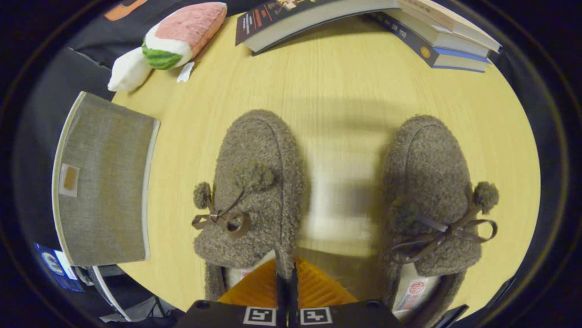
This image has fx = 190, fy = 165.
Along the viewing direction, how far away is the point at column 287, row 94 (cm)?

approximately 21.3 centimetres

Along the viewing direction, how far away is the point at column 347, row 248 (cm)?

approximately 15.1 centimetres

Along the viewing direction, how far away is the point at column 183, row 245 (cm)?

approximately 19.9 centimetres

Along the viewing direction, how far away is the point at column 265, row 310 (cm)?

approximately 5.8 centimetres

